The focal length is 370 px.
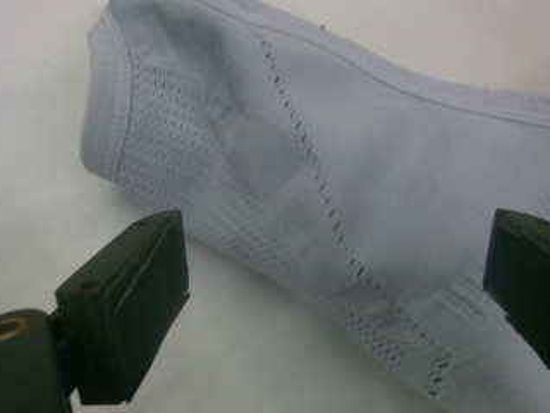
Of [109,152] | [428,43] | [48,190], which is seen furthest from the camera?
[428,43]

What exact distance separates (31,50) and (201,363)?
169 millimetres

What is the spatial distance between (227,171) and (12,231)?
92 millimetres

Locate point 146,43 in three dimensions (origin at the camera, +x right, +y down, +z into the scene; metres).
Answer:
(-0.046, -0.059, 0.138)

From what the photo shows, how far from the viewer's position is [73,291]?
0.063 meters

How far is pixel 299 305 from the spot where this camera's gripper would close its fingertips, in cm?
6.4

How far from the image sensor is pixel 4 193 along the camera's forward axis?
0.160m

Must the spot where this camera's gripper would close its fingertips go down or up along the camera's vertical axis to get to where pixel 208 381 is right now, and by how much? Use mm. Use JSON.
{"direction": "down", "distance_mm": 61}

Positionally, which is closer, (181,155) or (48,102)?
(181,155)

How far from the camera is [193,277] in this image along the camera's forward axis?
0.161 m

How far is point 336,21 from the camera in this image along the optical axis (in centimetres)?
24.0

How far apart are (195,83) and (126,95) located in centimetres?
2.4

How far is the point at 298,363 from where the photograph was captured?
0.509ft

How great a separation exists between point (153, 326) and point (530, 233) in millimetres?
82

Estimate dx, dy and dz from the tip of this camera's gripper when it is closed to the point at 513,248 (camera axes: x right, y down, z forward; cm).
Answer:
(3.7, 0.2, -3.3)

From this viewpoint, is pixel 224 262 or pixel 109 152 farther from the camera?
pixel 224 262

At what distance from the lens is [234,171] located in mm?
135

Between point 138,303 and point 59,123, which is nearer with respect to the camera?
point 138,303

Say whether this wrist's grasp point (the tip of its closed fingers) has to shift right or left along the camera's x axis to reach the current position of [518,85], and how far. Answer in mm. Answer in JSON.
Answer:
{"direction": "right", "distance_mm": 157}

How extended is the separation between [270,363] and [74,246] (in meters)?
0.093

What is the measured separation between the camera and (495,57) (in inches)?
10.28

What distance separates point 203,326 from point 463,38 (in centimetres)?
26.1

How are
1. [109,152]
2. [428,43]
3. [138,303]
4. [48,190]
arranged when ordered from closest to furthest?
[138,303]
[109,152]
[48,190]
[428,43]

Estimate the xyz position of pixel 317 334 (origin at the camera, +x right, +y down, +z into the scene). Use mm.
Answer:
(18, 56, 161)

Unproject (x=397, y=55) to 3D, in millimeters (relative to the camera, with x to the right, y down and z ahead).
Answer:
(81, -99, 240)

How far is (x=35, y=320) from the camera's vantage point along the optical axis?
64 mm

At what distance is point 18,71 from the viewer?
0.598ft
